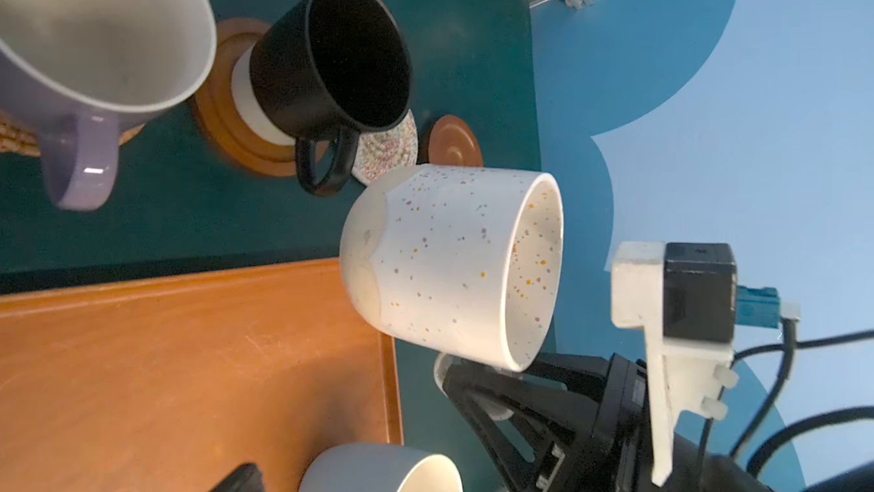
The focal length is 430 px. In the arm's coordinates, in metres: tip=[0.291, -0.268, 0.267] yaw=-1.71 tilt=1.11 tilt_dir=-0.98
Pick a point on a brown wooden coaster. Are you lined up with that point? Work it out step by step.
Brown wooden coaster: at (234, 136)
Going straight down, the gripper lands at: (82, 381)
Offset right in the image ≈ 0.061 m
Offset up in the image ≈ 0.144 m
Image right, in the arm's axes = (cos(yaw), sin(yaw)) = (cos(-1.71), sin(-1.71)) = (-0.139, -0.990)
Image up, in the arm's axes = (-sin(yaw), cos(yaw)) = (0.990, -0.139)
Move = offset right × image right + offset up × image up = 0.061 × (-0.139, -0.990) + 0.144 × (0.990, -0.139) = (0.134, -0.080) m
New position = tip + move = (0.291, -0.268) + (0.134, -0.080) = (0.425, -0.348) m
Distance to move = √(0.134² + (-0.080)²) = 0.156 m
Lined up (within 0.02 m)? 0.156 ≥ 0.02, so no
